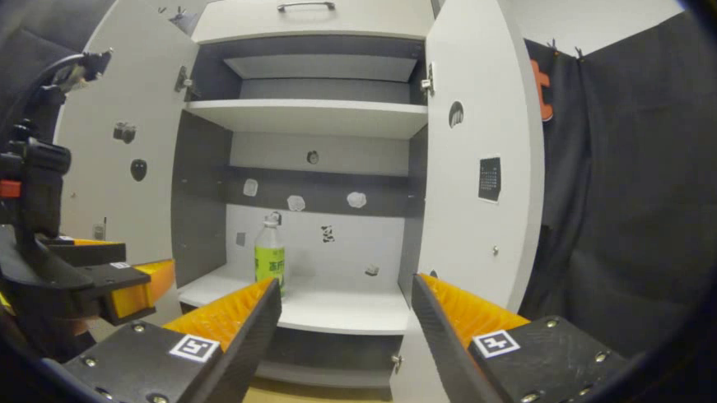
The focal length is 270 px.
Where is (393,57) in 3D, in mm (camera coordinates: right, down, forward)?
(82, -346, 484)

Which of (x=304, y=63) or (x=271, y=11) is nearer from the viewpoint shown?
(x=271, y=11)

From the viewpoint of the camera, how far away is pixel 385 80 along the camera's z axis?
63.3 cm

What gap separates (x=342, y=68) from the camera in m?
0.56

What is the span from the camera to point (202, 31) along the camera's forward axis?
0.36m

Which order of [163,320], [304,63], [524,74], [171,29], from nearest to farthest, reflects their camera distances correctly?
[524,74] < [171,29] < [163,320] < [304,63]

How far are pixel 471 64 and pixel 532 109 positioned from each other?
0.12m

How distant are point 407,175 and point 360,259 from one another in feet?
0.94

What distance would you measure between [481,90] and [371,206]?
50.5 cm

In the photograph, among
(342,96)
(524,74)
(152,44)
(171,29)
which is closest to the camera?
(524,74)

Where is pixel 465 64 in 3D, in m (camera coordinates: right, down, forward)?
(0.125, -0.170, 0.242)

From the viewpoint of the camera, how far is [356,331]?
0.45 meters

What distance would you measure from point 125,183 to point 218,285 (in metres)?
0.37

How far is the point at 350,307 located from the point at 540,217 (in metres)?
0.49

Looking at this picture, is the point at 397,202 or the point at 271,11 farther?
the point at 397,202

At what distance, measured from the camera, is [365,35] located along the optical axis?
391mm

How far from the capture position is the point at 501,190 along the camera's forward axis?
191mm

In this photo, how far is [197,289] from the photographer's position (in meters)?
0.48

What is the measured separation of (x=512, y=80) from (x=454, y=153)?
142 mm

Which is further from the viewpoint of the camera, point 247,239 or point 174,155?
point 247,239

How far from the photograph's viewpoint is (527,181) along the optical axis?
15.6cm

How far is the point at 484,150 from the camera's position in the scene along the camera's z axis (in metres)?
0.22

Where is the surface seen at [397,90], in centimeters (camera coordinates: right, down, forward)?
(11.0, -33.8, 65.2)
